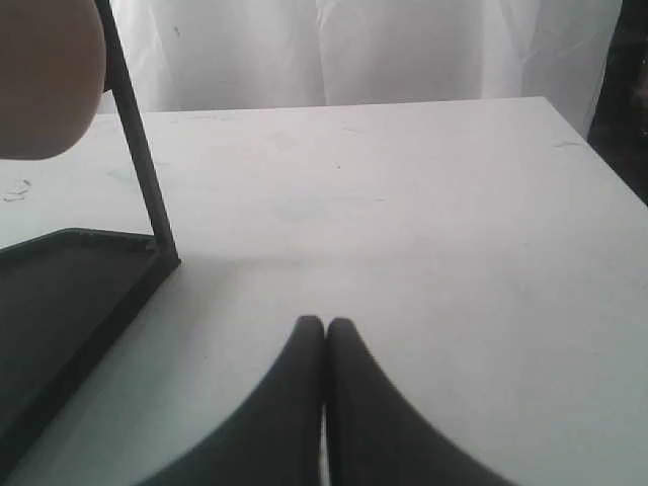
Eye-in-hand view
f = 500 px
Estimate how far from the lens pixel column 340, row 47 is. Report lengths in centimetres.
74.0 cm
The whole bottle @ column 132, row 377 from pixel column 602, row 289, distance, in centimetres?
I can't spot any whole bottle.
Find the rack post. Give the pixel, then the depth in centimetres.
column 136, row 142, 35.6 cm
Does pixel column 593, row 16 appear closer to the camera than pixel column 410, row 308 in this picture? Yes or no?
No
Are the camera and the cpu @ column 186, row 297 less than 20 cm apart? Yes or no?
I can't find the cpu in this picture.
